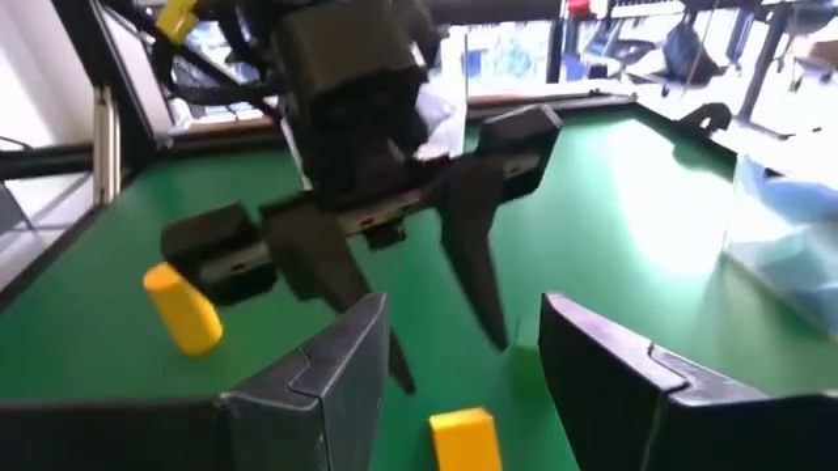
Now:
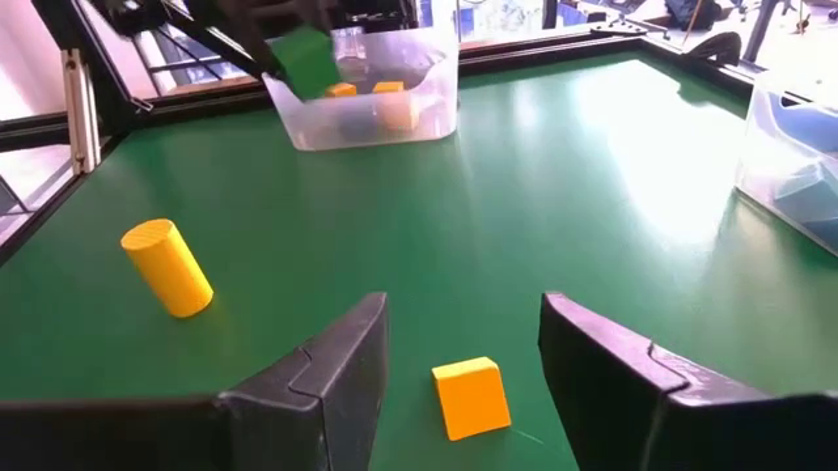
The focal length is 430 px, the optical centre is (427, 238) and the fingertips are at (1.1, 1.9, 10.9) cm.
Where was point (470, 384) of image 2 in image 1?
[466, 437]
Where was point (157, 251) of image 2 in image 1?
[174, 291]
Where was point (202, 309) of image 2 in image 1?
[211, 349]
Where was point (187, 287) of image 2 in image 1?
[199, 327]
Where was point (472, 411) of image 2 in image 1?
[466, 463]
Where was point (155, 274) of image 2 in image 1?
[170, 312]
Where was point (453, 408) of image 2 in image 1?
[448, 460]
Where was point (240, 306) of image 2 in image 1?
[247, 348]
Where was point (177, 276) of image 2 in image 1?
[191, 316]
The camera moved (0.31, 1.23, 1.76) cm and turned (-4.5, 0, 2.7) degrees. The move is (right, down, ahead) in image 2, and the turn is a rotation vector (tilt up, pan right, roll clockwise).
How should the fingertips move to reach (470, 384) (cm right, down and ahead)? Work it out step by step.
Match in image 1: (466, 437)
Lens distortion: small, but the shift is too small to rely on once the turn is undone
Depth ≈ 20.3 cm
Right of the camera = (x − centre x) × depth ÷ focal length = (470 − 427) × 20.3 ÷ 430 = 2.0 cm
Down from the camera = (y − centre y) × depth ÷ focal length = (384 − 238) × 20.3 ÷ 430 = 6.9 cm
From the fingertips = (right, down, depth) − fingertips = (2.0, 6.9, 20.3) − (1.1, 1.9, 10.9) = (0.9, 5.0, 9.4) cm
Between the fingers? no
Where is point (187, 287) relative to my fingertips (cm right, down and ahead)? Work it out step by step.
Match in image 1: (199, 327)
Lens distortion: small
Without the rotation = (199, 327) rotated by (4.5, 0, -2.7) degrees = (206, 303)
Parallax in x = 206 − 187 = 19 px
Pixels from centre = 206 − 427 = -221 px
Depth = (focal length × move right − pixels from centre × move ahead) ÷ parallax = (430 × 0.31 − (-221) × 1.76) ÷ 19 = (133.3 − (-388.96)) ÷ 19 = 522.26 ÷ 19 = 27.5 cm
Right of the camera ≈ -15.5 cm
Down from the camera ≈ 3.1 cm
From the fingertips = (right, down, depth) − fingertips = (-15.5, 3.1, 27.5) − (1.1, 1.9, 10.9) = (-16.6, 1.2, 16.6) cm
Between the fingers? no
